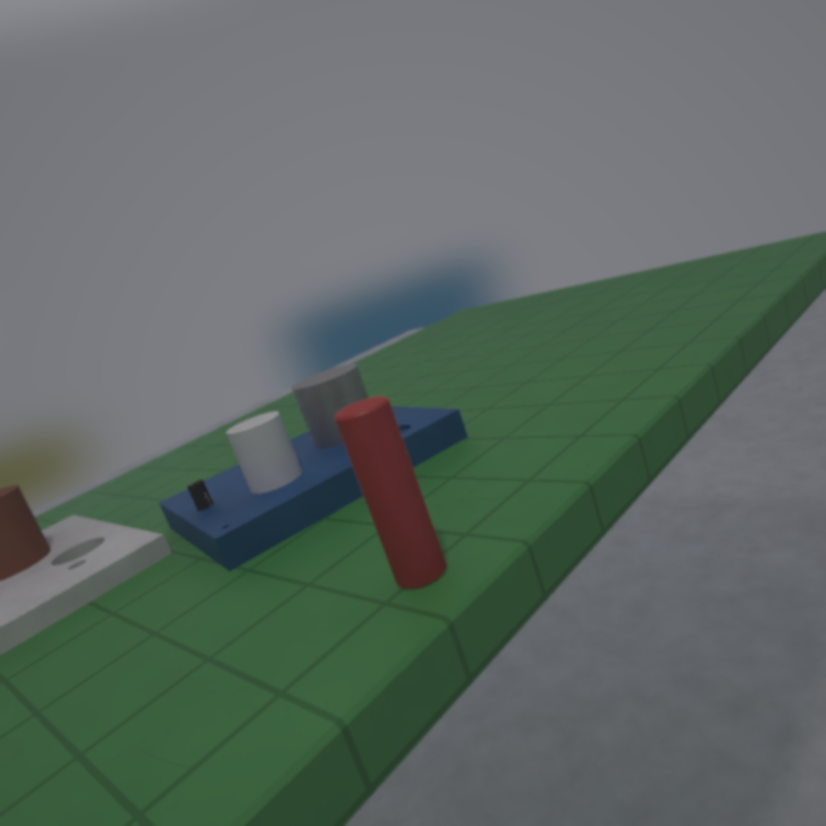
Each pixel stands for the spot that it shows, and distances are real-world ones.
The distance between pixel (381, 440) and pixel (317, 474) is 146 mm.
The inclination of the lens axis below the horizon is 14°.
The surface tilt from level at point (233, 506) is 0°.
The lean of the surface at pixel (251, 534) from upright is 0°.
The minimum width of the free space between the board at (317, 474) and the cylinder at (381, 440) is 100 mm.
